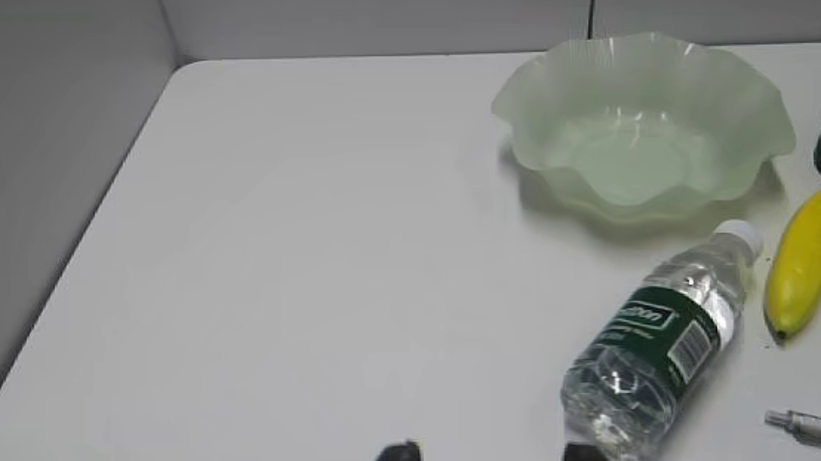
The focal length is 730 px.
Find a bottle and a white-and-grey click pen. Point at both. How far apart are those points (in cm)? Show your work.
Bottle: at (626, 386), depth ~ 36.9 cm
White-and-grey click pen: at (809, 430), depth ~ 40.0 cm
Offset in the image plane ~ 11.0 cm
Depth offset = 40.0 - 36.9 = 3.1 cm
Distance = sqrt(offset in the image plane**2 + depth offset**2) = sqrt(11.0**2 + 3.1**2) = 11.4 cm
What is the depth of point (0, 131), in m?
0.458
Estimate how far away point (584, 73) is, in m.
0.600
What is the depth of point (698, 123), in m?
0.584
